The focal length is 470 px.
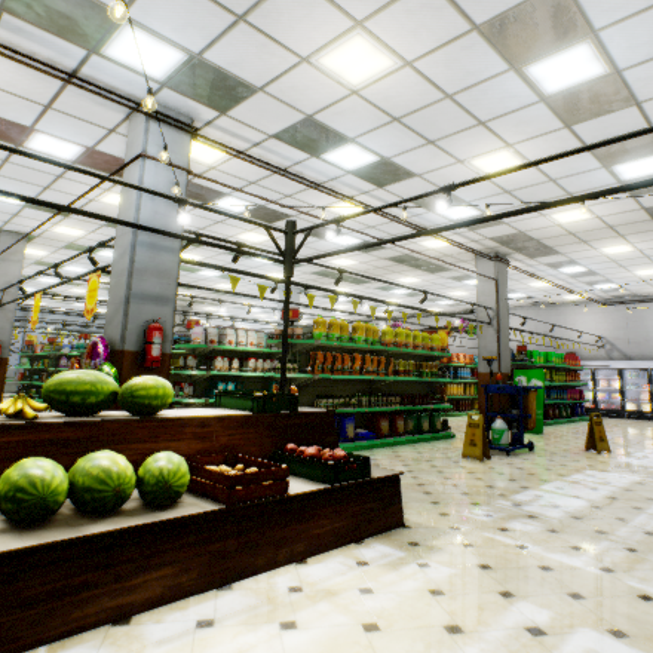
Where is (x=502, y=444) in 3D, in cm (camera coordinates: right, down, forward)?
(328, 216, 890)

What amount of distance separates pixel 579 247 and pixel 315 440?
11.0 metres

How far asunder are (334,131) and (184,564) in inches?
239

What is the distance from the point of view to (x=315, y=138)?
24.0 feet

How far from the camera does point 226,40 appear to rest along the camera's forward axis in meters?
5.17

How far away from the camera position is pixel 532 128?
668cm

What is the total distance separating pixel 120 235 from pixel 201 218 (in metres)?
5.19

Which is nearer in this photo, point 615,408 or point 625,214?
point 625,214

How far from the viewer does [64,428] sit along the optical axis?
3416mm

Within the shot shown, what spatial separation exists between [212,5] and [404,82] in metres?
2.42

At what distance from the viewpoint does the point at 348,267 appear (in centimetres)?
1620

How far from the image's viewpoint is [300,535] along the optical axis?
3621 millimetres

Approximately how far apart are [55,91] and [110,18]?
1972 millimetres

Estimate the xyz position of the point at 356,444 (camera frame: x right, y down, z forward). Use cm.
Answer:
(57, 210, 878)

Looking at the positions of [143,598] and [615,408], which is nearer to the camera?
[143,598]

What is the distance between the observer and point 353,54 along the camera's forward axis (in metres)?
5.27

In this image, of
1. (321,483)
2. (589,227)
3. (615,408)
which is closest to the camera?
(321,483)

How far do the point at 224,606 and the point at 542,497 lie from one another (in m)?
4.14

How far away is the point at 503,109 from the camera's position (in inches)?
245

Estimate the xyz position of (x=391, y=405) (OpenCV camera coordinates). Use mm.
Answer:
(1333, 1578, 9772)

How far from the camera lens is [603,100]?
5907mm

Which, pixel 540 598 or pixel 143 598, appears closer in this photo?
pixel 143 598

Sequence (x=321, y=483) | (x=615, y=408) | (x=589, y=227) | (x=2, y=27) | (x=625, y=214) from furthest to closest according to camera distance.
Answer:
(x=615, y=408)
(x=589, y=227)
(x=625, y=214)
(x=2, y=27)
(x=321, y=483)
